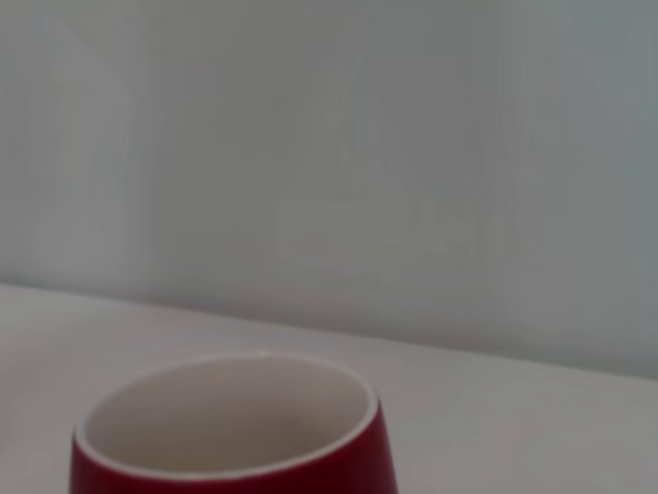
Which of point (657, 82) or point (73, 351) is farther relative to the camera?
point (73, 351)

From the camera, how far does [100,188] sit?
1.980 ft

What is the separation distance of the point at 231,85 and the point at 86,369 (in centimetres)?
21.5

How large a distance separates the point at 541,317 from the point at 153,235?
0.967 ft

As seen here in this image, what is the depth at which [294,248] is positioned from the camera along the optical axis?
0.541m

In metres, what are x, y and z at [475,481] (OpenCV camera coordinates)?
(0.062, 0.099, 0.329)

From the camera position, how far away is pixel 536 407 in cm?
40.1

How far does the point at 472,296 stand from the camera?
1.624 feet

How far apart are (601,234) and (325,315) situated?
0.629ft

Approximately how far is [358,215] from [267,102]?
0.328ft

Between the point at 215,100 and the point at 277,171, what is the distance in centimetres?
6.8

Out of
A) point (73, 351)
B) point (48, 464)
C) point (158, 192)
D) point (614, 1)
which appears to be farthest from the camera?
point (158, 192)

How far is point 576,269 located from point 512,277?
1.50 inches

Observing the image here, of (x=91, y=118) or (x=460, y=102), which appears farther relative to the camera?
(x=91, y=118)

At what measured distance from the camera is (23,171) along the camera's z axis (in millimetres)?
635

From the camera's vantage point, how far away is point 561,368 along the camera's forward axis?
0.456 m

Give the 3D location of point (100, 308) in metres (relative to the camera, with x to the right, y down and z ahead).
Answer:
(-0.177, 0.048, 0.591)

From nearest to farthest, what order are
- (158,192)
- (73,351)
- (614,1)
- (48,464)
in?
(48,464) → (614,1) → (73,351) → (158,192)

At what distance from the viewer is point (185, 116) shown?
1.821 feet

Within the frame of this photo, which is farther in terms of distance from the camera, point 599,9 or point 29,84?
point 29,84

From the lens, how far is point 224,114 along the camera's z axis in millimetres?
541

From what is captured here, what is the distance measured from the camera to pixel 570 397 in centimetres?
41.3

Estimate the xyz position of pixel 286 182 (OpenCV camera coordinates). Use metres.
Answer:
(-0.030, -0.045, 0.532)
